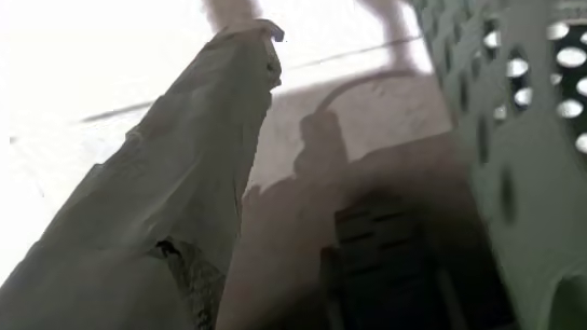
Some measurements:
The distance from the camera to pixel (12, 57) is 48.1 cm.
The distance from the camera to pixel (281, 275) is 57.1 cm.
Along the camera's viewing axis, pixel (427, 172) is 53.4 cm out.
